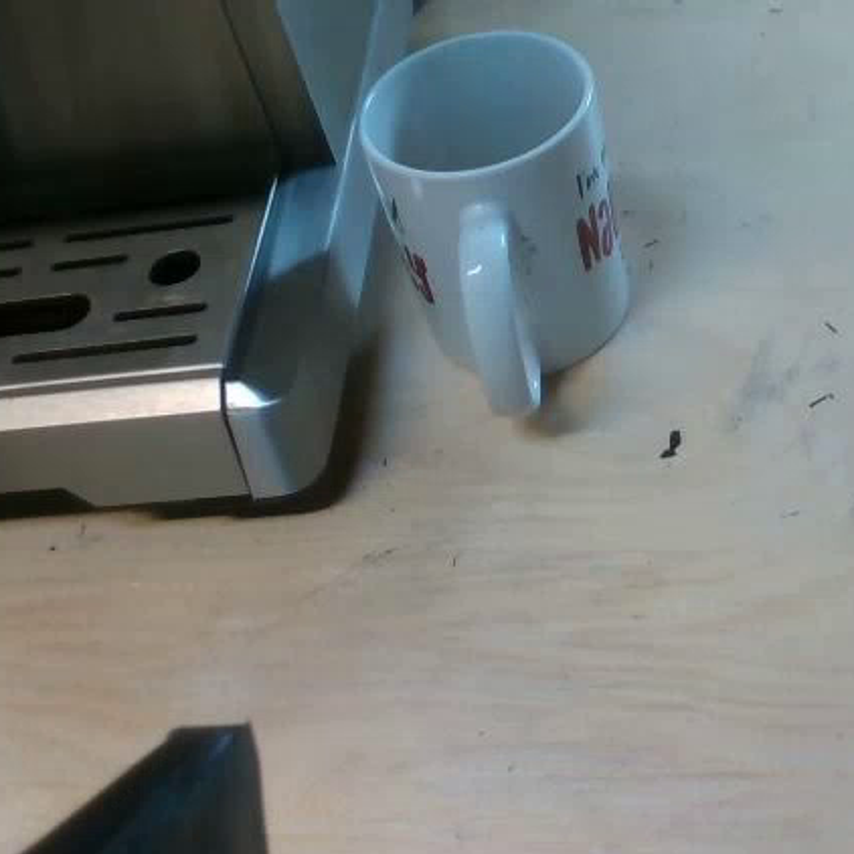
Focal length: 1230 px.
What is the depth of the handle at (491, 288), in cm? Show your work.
True size ≈ 6.9 cm
Edge pixels: (475, 204), (516, 412)
Size in pixels = sqrt((516 - 475)^2 + (412 - 204)^2) = 212 px
Distance = focal length * true size / size in pixels = 1230 * 6.9 / 212 = 40.0 cm
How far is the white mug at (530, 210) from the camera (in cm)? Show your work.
True size ≈ 7.7 cm
Edge pixels: (402, 255), (609, 184)
Size in pixels = sqrt((609 - 402)^2 + (255 - 184)^2) = 219 px
Distance = focal length * true size / size in pixels = 1230 * 7.7 / 219 = 43.2 cm
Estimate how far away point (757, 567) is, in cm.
40.1
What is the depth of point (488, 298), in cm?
39.2
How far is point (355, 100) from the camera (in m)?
0.511
